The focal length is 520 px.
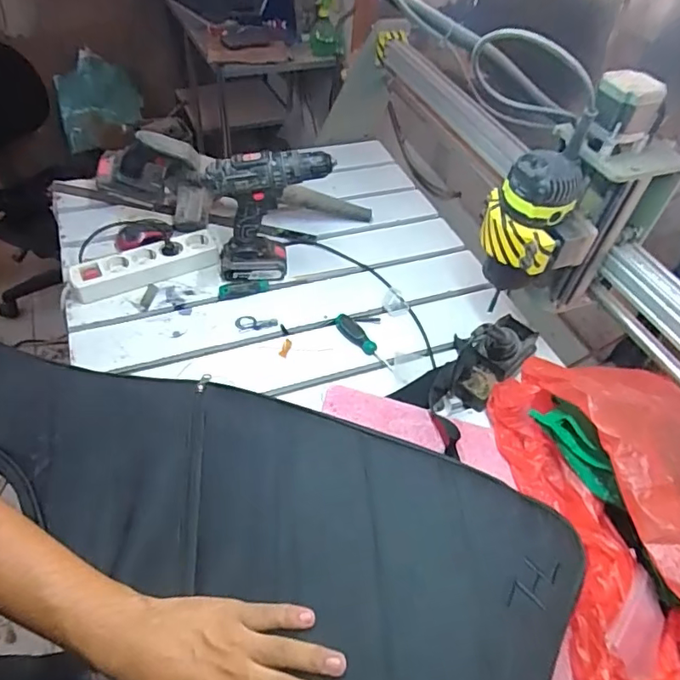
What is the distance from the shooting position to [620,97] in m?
0.528

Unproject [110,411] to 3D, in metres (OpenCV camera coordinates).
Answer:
(-0.251, 0.078, 0.570)

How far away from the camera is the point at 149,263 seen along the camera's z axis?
0.842 m

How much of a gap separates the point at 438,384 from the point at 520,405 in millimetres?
102

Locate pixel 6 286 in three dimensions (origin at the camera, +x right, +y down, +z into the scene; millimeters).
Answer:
(-1175, -187, 1838)

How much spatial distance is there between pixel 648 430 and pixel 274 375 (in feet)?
1.544

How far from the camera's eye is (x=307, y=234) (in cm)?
96.9

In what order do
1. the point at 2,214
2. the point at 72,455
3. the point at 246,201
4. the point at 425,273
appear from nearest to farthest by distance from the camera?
1. the point at 72,455
2. the point at 246,201
3. the point at 425,273
4. the point at 2,214

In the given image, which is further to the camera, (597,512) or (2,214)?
(2,214)

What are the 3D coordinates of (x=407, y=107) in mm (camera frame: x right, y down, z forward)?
(151, -520, 1167)

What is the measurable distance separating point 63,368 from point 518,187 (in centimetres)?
56.5

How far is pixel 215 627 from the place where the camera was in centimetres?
42.1

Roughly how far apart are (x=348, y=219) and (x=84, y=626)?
776mm

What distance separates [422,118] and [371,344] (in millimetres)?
663

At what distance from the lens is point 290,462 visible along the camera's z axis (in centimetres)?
52.5

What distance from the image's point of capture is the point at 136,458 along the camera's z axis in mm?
539

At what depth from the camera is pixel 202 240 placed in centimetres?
88.3

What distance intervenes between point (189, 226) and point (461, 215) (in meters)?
0.641

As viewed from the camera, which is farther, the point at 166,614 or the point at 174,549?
the point at 174,549

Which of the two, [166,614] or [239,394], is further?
[239,394]

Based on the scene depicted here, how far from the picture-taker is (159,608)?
1.376ft

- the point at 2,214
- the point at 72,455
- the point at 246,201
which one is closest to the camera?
the point at 72,455

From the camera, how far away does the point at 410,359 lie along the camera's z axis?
2.601ft
